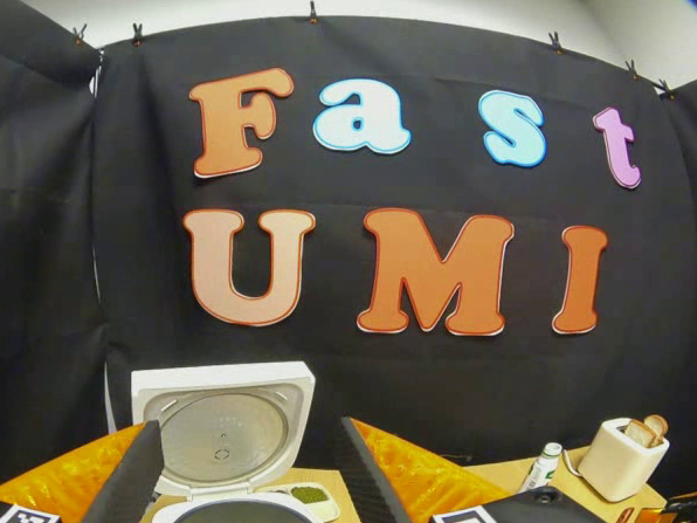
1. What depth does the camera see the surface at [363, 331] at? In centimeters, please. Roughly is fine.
In camera coordinates, the surface at [363, 331] has a depth of 86 centimeters.
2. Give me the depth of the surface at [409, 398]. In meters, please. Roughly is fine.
The surface at [409, 398] sits 0.87 meters from the camera.
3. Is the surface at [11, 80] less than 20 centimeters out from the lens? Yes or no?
no
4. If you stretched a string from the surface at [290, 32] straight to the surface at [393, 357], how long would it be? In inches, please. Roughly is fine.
The distance of the surface at [290, 32] from the surface at [393, 357] is about 39 inches.
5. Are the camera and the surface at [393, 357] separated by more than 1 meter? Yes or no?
no
